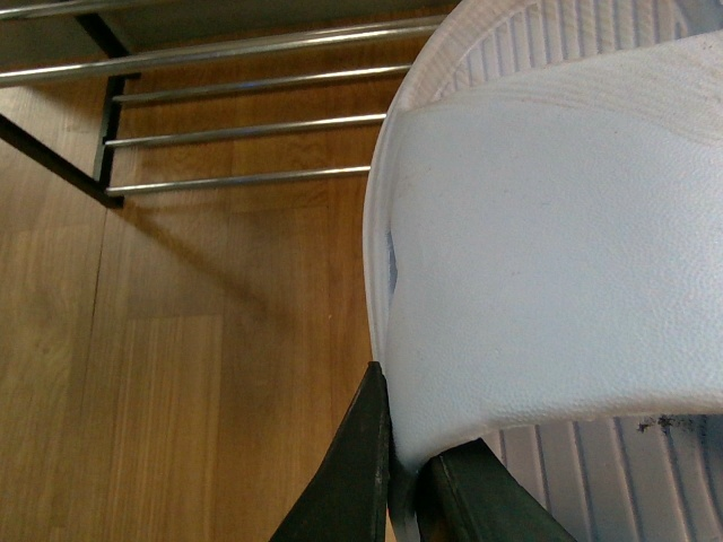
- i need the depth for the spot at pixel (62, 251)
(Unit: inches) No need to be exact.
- 24 inches.
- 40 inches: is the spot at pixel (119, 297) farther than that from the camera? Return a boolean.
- False
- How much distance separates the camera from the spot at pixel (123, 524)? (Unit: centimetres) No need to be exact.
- 52 centimetres.
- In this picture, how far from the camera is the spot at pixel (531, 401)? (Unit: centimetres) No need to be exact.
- 6 centimetres.
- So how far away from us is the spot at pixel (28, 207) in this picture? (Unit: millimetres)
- 637 millimetres.
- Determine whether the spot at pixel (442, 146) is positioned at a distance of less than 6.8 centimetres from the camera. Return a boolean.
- False
